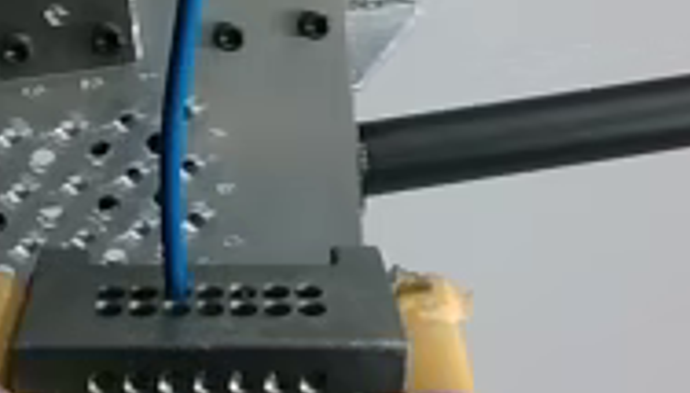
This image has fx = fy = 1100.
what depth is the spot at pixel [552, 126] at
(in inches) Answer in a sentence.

The depth is 17.9 inches.

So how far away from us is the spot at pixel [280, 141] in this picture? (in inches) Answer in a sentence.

The spot at pixel [280, 141] sits about 15.4 inches away.

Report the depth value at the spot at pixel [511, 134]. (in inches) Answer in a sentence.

It's 17.7 inches away.

